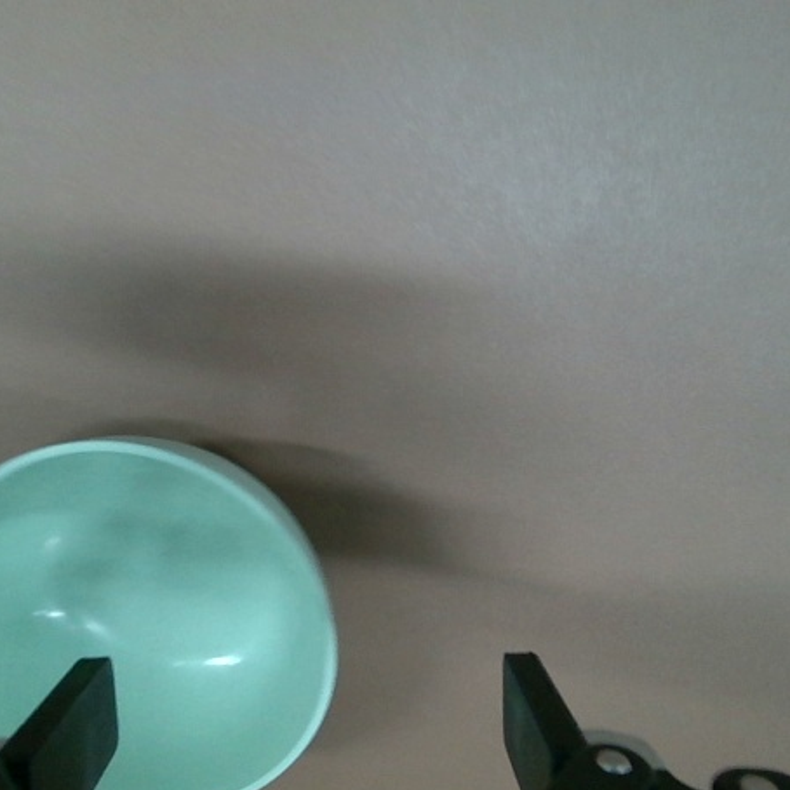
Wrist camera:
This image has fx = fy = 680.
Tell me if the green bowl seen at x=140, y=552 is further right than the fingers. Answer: no
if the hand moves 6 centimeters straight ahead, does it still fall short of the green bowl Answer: yes
